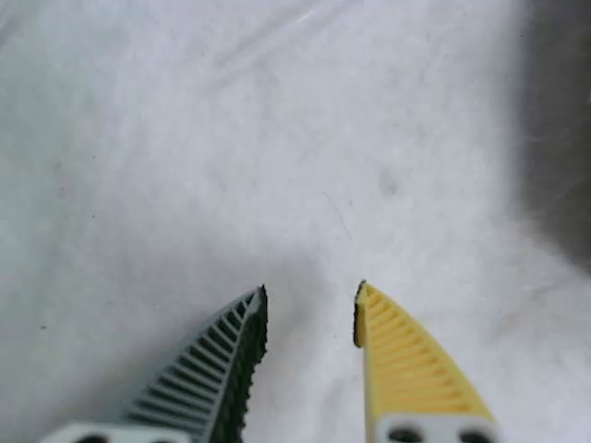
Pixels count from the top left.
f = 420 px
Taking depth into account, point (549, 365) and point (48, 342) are 18 cm apart.
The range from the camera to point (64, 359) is 14 cm.
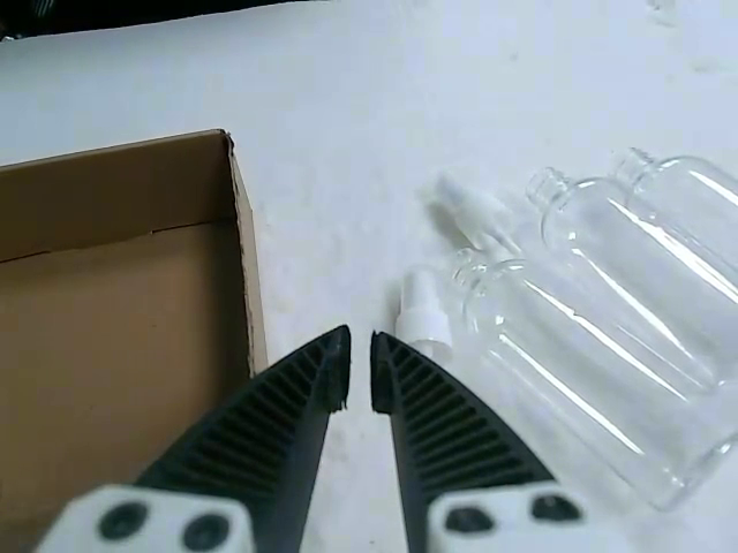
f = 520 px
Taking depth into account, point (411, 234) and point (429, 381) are 17 cm apart.
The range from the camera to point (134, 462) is 21 cm.
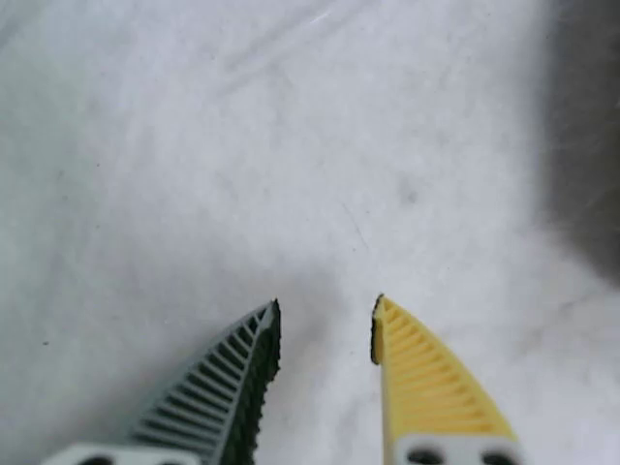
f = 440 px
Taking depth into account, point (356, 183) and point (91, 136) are 10 cm apart.
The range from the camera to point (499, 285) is 15 cm.
